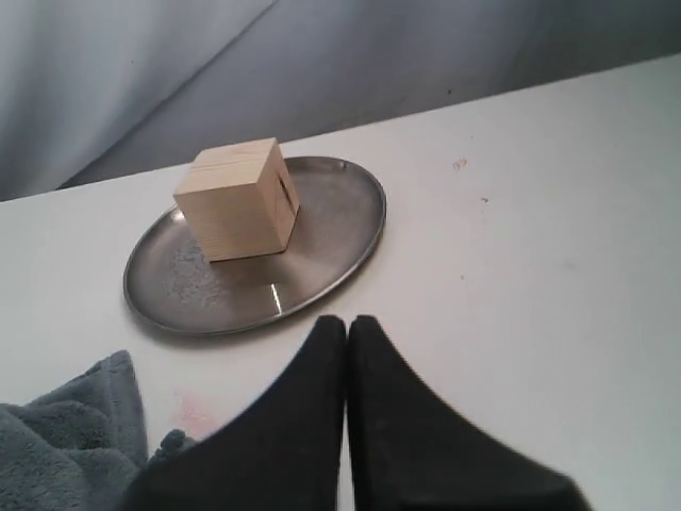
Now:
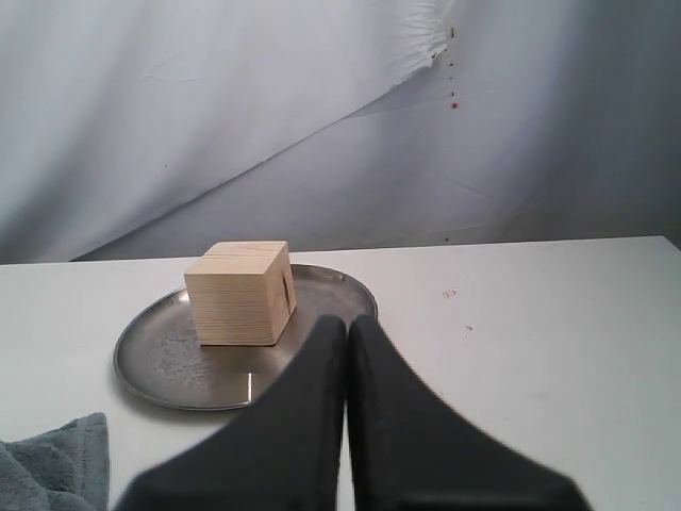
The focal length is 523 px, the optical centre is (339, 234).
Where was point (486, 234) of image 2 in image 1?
[492, 80]
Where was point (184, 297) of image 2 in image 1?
[180, 216]
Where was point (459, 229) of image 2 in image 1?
[461, 80]
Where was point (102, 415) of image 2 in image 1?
[125, 352]
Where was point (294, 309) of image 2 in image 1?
[298, 208]
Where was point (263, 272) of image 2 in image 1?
[255, 180]
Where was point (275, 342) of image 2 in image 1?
[284, 248]
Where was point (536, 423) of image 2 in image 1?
[565, 295]
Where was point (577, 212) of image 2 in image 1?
[590, 37]
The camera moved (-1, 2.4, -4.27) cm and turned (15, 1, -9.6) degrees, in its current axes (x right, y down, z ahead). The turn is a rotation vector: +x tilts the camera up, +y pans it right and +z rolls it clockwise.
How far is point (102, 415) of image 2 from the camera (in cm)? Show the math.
Same point in image 1: (125, 352)
Lens distortion: small
Corrected for the turn = (125, 352) rotated by (-15, -1, 9.6) degrees = (63, 466)
Shift in y = 466 − 415 = 51 px
Pixels from centre = 466 − 234 = 232 px
Depth = (focal length × move down − pixels from centre × move ahead) / shift = (523 × 2.4 − 232 × (-4.27)) / 51 = (1255.2 − (-990.64)) / 51 = 2245.84 / 51 = 44.0 cm
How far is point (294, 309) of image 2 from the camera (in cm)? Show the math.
Same point in image 1: (298, 208)
Lens distortion: small
Corrected for the turn = (298, 208) rotated by (-15, -1, 9.6) degrees = (281, 339)
Shift in y = 339 − 309 = 30 px
Pixels from centre = 339 − 234 = 105 px
Depth = (focal length × move down − pixels from centre × move ahead) / shift = (523 × 2.4 − 105 × (-4.27)) / 30 = (1255.2 − (-448.35)) / 30 = 1703.55 / 30 = 56.8 cm
